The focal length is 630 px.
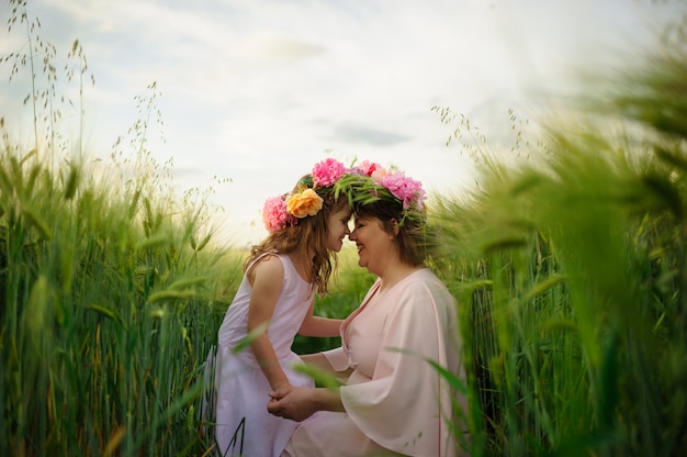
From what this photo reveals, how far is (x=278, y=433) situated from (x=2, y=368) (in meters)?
1.43

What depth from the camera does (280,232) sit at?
290cm

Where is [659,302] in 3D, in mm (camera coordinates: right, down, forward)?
(741, 174, 1471)

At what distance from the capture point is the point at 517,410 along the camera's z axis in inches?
78.8

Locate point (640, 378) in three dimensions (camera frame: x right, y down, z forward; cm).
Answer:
(52, 26, 110)

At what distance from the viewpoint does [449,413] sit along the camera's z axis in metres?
2.13

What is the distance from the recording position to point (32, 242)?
160 centimetres

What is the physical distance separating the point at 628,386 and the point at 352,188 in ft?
5.68

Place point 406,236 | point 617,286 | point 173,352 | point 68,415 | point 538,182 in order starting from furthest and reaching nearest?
point 406,236, point 173,352, point 68,415, point 538,182, point 617,286

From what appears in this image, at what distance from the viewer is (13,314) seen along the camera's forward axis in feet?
4.59

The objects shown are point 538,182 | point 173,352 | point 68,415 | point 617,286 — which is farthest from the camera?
point 173,352

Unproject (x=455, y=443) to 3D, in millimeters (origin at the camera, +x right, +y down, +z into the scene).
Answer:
(368, 702, 2049)

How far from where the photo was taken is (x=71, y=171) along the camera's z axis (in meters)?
1.56

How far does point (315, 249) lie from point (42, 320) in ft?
5.31

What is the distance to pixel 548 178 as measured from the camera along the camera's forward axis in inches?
47.2

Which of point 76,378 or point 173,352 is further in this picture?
point 173,352

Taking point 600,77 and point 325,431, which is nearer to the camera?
point 600,77

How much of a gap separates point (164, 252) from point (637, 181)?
1.65 m

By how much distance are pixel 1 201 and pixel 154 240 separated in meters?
0.37

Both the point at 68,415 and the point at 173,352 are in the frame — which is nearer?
the point at 68,415

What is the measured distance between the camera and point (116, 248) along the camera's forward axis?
1722 mm

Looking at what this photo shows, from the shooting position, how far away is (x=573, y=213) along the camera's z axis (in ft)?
3.58

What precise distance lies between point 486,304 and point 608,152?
1391 millimetres
